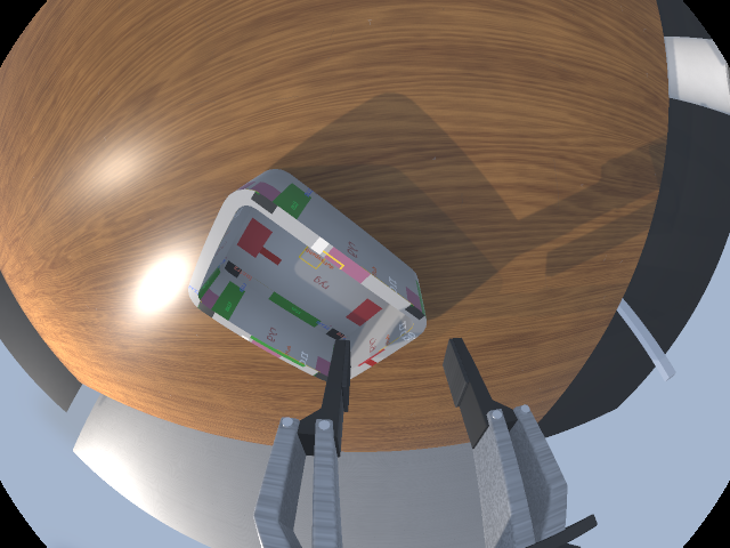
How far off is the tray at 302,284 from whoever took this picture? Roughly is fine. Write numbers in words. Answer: Seventeen centimetres.
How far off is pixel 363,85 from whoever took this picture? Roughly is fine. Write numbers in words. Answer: Eleven centimetres.
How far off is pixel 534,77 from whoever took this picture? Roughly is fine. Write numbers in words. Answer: Nine centimetres.
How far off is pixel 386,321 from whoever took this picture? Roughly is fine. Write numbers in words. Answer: Seventeen centimetres.
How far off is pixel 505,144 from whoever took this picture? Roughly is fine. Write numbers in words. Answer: Twelve centimetres.
